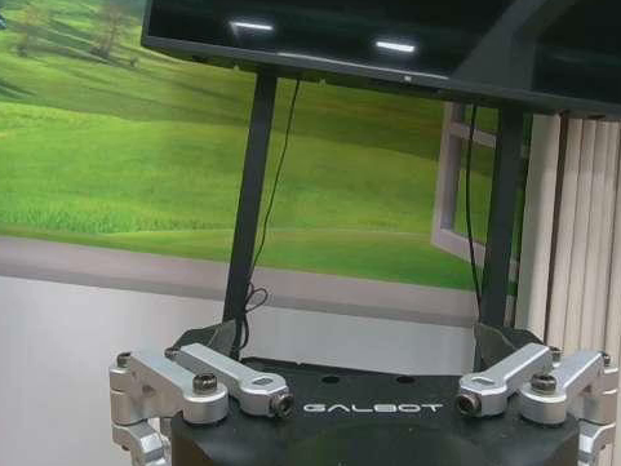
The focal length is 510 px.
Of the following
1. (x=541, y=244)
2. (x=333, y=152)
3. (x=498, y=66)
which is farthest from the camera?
(x=333, y=152)

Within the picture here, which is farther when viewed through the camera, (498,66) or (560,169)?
(560,169)

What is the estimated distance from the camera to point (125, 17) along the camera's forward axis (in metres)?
1.122

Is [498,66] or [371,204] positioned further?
[371,204]

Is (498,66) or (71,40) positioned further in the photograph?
(71,40)

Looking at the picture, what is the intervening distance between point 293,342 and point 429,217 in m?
0.415

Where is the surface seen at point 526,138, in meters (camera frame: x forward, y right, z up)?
(1.138, 0.497, 0.218)

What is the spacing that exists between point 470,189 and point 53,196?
0.925 metres

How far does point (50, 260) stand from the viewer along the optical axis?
3.604 feet

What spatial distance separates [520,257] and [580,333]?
19.8 centimetres

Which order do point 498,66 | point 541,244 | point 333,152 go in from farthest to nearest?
point 333,152, point 541,244, point 498,66

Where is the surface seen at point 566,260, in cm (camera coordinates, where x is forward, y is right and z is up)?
(102.6, 53.0, -5.6)

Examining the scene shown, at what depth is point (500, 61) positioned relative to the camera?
90.5cm

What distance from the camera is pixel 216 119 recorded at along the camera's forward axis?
1.127 m

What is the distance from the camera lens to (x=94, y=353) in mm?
1099

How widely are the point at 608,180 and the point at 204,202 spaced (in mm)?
869

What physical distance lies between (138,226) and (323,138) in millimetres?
449

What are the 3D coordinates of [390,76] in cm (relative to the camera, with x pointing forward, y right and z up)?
(89.8, 14.5, 28.3)

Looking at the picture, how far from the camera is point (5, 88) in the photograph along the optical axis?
1102mm

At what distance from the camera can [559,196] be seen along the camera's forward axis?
1048 millimetres

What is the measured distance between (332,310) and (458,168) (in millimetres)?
438

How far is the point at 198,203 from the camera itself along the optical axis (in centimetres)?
111.9

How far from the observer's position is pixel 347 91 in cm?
114.1
